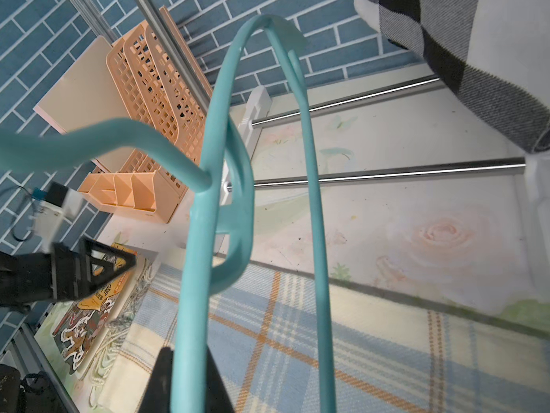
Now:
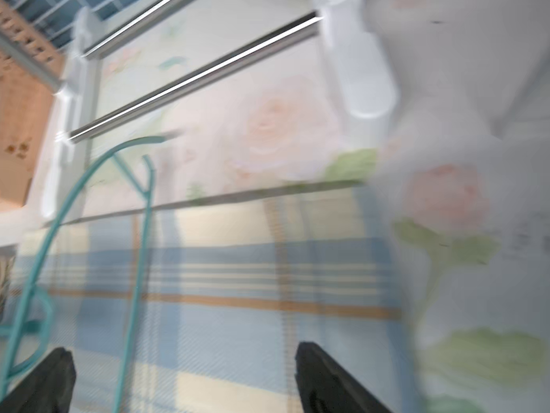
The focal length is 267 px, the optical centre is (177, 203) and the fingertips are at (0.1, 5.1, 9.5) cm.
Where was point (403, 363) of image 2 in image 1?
out of view
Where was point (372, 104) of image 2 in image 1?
out of view
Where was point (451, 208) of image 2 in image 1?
out of view
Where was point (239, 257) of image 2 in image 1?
[386, 352]
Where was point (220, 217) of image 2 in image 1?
[372, 307]
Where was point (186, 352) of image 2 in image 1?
[310, 412]
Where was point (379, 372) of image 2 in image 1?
out of view
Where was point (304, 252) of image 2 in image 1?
[466, 378]
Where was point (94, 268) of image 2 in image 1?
[227, 300]
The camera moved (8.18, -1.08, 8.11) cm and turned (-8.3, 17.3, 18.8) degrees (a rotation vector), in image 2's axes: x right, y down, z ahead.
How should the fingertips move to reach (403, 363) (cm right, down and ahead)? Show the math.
Match in image 1: out of view, so can't triangulate
Depth ~ 16.4 cm
Right of the camera ~ 13.9 cm
Down from the camera ~ 9.2 cm
From the fingertips = (right, down, depth) - fingertips = (13.9, 9.2, 16.4) - (0.1, 5.1, 9.5) = (13.8, 4.1, 6.9) cm
Between the fingers? no
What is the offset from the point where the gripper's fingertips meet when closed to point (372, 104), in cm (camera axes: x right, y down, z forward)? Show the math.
Match in image 1: out of view, so can't triangulate
Depth ~ 19.6 cm
Right of the camera ~ 14.3 cm
Down from the camera ~ -6.8 cm
From the fingertips = (right, down, depth) - fingertips = (14.3, -6.8, 19.6) - (0.1, 5.1, 9.5) = (14.2, -11.9, 10.1) cm
Between the fingers? no
